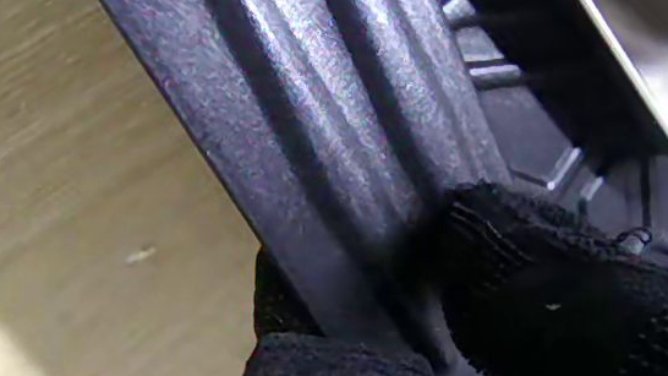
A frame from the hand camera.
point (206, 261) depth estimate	164 mm.
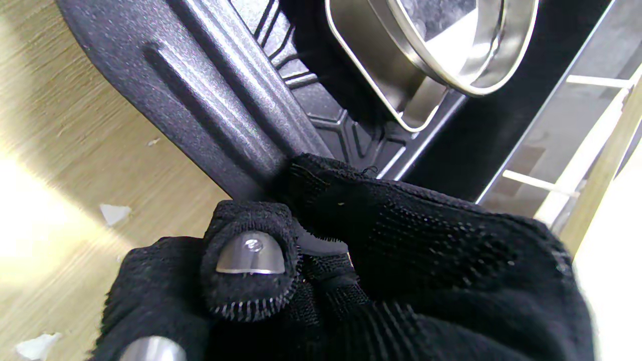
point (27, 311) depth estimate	131 mm.
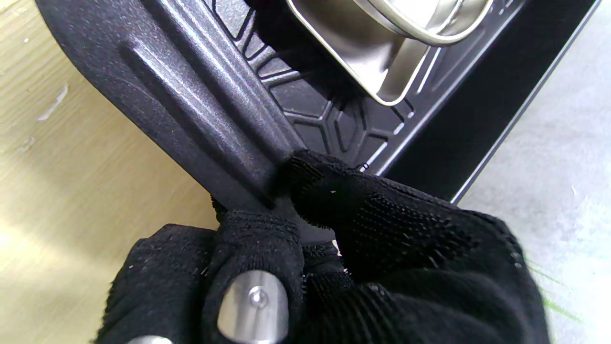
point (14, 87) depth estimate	202 mm.
